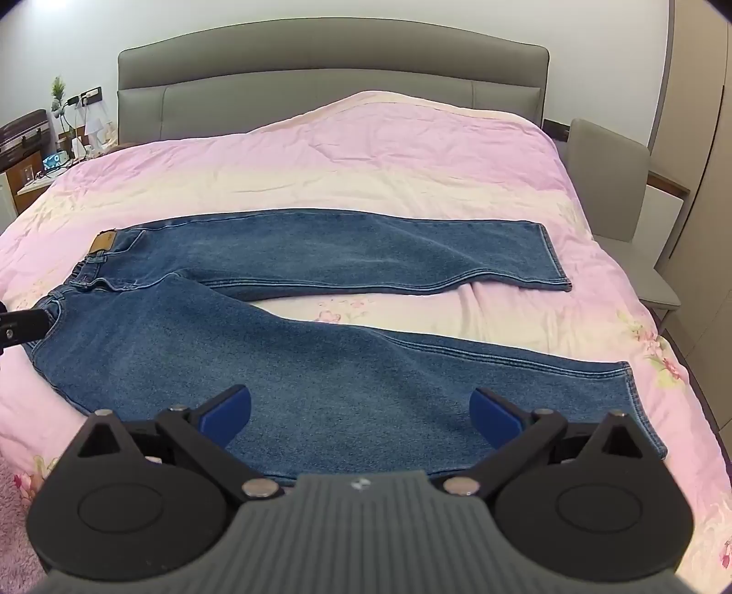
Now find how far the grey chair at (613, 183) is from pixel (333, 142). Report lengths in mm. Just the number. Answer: 1033
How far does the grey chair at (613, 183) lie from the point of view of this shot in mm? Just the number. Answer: 981
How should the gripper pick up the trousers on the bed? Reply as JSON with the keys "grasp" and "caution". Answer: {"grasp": "Pinch a fold of the fabric near the waistband or a hem and lift slowly", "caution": "Avoid catching the bedding underneath"}
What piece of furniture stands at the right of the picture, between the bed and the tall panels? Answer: A chair
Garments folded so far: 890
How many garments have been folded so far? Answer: So far, 890 garments have been folded.
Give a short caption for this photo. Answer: Blue jeans laid out on a pastel bed
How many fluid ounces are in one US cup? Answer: 8 fluid ounces
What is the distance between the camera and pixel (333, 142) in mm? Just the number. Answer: 928
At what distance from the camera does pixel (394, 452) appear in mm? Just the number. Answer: 310
